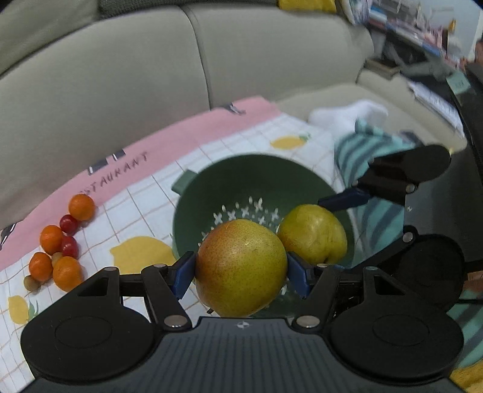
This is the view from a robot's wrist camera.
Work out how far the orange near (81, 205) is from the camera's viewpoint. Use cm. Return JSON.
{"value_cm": 27.2}
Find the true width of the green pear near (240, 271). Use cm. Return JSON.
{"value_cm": 5.5}
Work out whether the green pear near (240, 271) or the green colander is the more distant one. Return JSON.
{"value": "green colander"}
